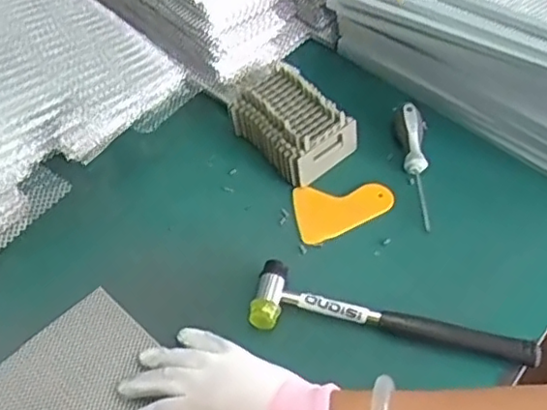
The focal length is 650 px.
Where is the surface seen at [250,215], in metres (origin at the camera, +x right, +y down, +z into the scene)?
(-0.024, 0.010, 0.652)

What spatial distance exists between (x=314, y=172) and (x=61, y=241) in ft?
0.876

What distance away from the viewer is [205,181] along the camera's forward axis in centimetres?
67.1

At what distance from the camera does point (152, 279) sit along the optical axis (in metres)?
0.622

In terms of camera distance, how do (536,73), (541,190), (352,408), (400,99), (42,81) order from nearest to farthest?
1. (352,408)
2. (42,81)
3. (536,73)
4. (541,190)
5. (400,99)

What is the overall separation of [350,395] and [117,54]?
355 mm

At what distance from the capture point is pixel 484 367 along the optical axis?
0.549 metres

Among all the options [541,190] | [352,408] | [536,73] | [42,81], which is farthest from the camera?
[541,190]

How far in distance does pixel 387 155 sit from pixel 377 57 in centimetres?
13.0

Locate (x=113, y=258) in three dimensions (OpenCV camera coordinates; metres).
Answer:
(-0.158, 0.053, 0.634)

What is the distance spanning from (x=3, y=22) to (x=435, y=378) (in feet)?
1.642

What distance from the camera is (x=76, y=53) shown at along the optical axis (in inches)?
22.52

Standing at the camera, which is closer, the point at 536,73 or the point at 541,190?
the point at 536,73

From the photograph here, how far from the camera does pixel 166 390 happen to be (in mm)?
501

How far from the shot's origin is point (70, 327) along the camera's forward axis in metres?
0.571

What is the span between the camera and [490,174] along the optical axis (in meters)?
0.721

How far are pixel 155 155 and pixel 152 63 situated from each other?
0.437ft

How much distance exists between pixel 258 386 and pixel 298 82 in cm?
34.6

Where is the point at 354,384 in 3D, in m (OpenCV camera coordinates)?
(0.072, 0.160, 0.579)

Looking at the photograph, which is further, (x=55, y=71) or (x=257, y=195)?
(x=257, y=195)

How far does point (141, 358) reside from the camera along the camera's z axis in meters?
0.543

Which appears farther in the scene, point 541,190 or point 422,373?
point 541,190

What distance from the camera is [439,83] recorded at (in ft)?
2.353
